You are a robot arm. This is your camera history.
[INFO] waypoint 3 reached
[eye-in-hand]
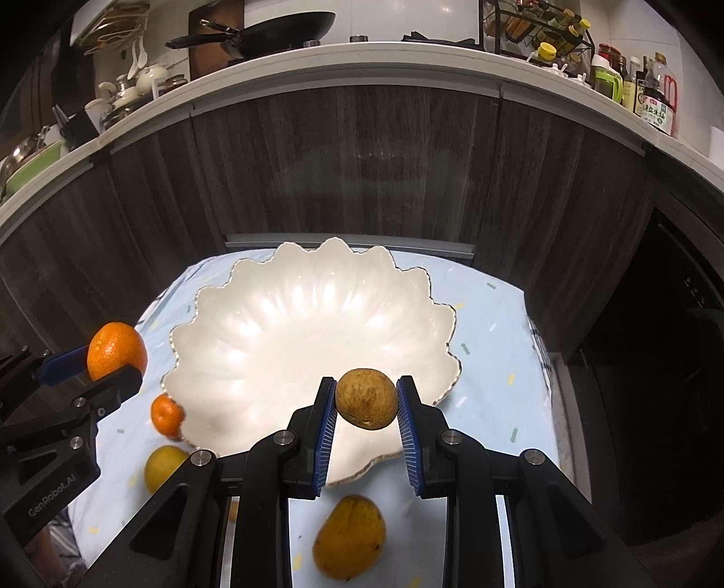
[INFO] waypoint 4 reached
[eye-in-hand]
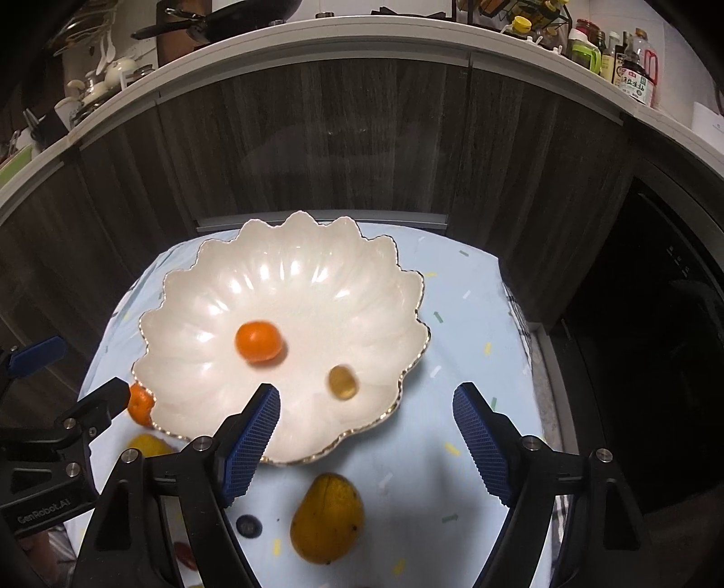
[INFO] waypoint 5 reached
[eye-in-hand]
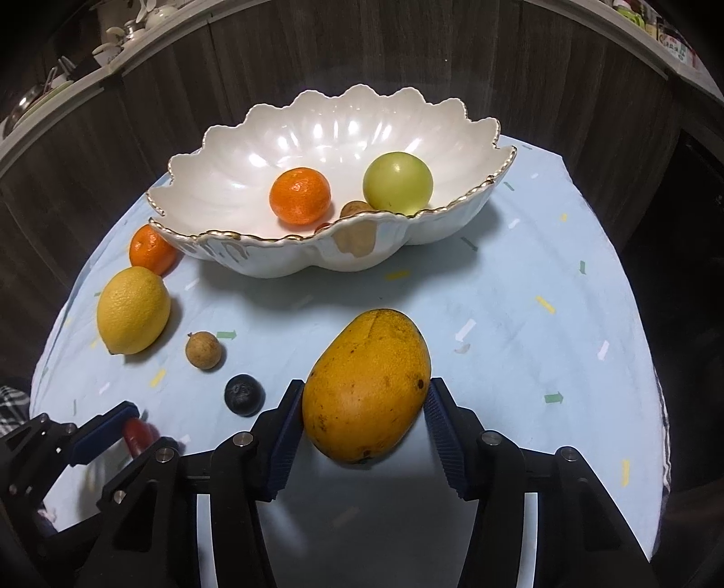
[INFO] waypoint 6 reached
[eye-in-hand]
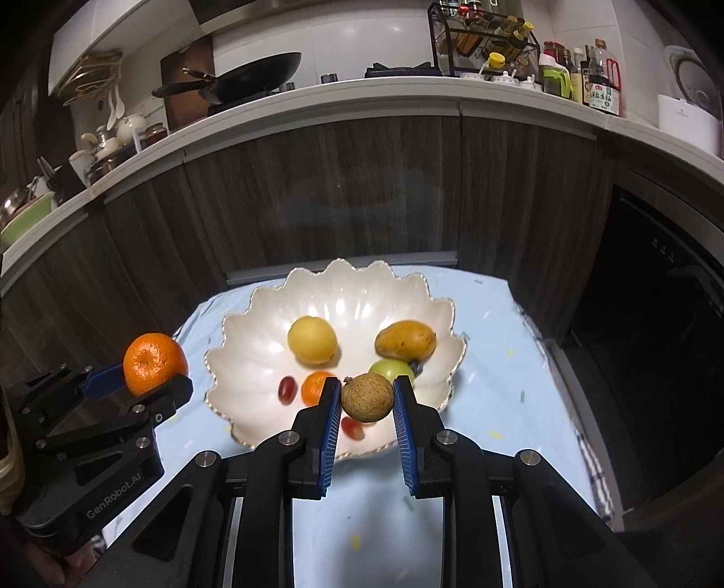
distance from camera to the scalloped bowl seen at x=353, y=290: 39.2 centimeters
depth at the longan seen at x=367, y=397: 11.0 centimeters
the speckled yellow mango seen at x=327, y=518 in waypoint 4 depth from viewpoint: 15.3 centimeters
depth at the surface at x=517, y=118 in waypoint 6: 39.8 centimeters
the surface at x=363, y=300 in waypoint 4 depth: 29.9 centimeters
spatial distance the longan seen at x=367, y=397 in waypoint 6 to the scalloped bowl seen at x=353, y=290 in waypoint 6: 29.0 centimeters
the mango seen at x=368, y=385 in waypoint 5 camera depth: 10.0 centimeters
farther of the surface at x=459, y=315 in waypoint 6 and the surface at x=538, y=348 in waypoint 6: the surface at x=459, y=315 in waypoint 6
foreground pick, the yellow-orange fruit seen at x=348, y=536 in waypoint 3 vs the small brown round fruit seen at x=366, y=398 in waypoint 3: the small brown round fruit
